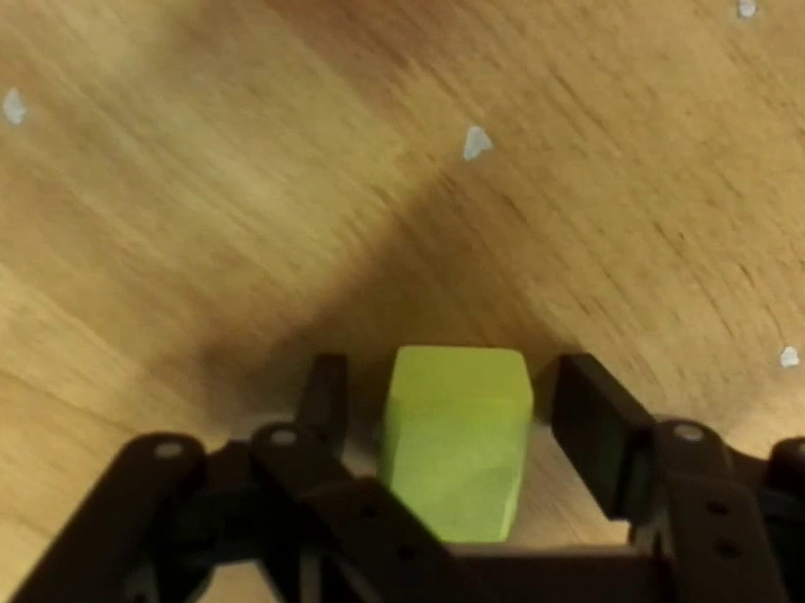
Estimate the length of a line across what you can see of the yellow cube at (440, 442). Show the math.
Actual size ~ 3.0 cm
Opposite edges: (382, 438), (527, 449)
Size in pixels = sqrt((527 - 382)**2 + (449 - 438)**2) = 145 px
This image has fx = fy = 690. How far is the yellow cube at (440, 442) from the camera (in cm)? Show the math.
Depth = focal length * actual size / size in pixels = 690 * 3.0 / 145 = 14.3 cm
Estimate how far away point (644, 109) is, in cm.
14.3
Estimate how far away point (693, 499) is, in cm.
9.8
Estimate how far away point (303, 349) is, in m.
0.160
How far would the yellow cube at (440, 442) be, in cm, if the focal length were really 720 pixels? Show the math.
Depth = focal length * actual size / size in pixels = 720 * 3.0 / 145 = 14.9 cm
